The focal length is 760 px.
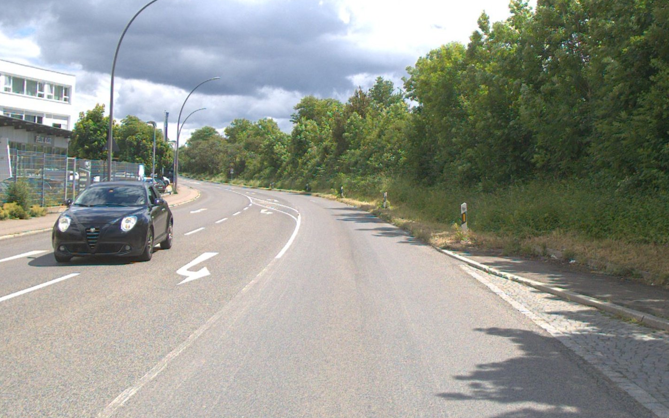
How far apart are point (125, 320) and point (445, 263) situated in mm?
7897

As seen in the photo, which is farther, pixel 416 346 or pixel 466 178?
pixel 466 178

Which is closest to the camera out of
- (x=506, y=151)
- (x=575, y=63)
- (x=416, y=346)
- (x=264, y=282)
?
(x=416, y=346)

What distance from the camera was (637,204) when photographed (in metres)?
15.9

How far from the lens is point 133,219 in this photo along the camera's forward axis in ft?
46.8

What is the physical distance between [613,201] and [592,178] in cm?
455

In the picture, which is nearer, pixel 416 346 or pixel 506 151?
pixel 416 346

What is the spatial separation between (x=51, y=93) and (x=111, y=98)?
45.5 m

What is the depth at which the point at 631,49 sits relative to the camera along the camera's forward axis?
52.3 feet

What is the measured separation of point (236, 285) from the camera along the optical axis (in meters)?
11.2

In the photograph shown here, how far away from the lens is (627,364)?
21.6ft

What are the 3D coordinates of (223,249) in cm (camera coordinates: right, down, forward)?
(-246, 85, 1700)

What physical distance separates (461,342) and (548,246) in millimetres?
10290

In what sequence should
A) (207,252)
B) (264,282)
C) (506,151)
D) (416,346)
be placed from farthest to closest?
(506,151)
(207,252)
(264,282)
(416,346)

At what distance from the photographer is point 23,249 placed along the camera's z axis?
55.4ft

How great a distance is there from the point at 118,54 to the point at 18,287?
27057 millimetres

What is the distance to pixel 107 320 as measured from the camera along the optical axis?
834cm

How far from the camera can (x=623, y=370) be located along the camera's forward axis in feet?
20.6

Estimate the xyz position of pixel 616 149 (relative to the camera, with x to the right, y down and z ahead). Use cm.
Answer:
(646, -129, 1703)

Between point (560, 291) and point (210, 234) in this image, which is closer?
point (560, 291)

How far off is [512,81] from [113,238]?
16605 mm

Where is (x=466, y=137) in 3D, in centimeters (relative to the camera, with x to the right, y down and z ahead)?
(557, -288, 3153)

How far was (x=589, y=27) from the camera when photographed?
2003cm
